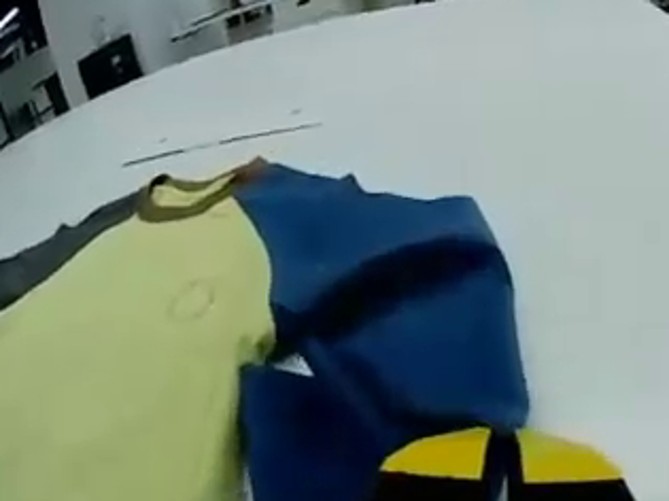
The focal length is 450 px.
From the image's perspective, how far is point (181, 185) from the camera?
0.383 metres

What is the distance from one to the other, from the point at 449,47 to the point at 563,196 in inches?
14.11

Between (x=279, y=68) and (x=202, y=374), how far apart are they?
538 mm

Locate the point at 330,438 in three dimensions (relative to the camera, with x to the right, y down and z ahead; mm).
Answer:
(-5, 64, 146)

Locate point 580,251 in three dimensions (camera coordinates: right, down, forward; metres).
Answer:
(0.116, 0.002, 0.188)

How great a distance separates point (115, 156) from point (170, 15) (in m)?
2.717

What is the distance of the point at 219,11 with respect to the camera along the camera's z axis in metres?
2.445

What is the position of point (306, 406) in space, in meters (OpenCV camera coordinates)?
(-0.013, 0.058, 0.164)

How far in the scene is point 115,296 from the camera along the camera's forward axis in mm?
285

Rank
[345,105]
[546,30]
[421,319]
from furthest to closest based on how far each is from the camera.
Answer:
[546,30]
[345,105]
[421,319]

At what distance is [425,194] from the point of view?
26.6 cm

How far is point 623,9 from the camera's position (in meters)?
0.514

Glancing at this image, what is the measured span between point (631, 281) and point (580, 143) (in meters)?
0.128

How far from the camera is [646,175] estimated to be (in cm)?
20.9

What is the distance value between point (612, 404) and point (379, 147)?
25.3 centimetres

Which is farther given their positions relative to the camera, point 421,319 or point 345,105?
point 345,105

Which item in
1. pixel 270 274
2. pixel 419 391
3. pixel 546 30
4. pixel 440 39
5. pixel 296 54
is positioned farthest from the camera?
pixel 296 54

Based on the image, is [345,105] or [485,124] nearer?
[485,124]

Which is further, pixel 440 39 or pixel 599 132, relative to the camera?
pixel 440 39

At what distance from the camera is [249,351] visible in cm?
20.1

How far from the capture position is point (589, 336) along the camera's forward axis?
155 millimetres

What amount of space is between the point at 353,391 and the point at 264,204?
17.5 centimetres

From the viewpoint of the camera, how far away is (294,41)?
786 millimetres
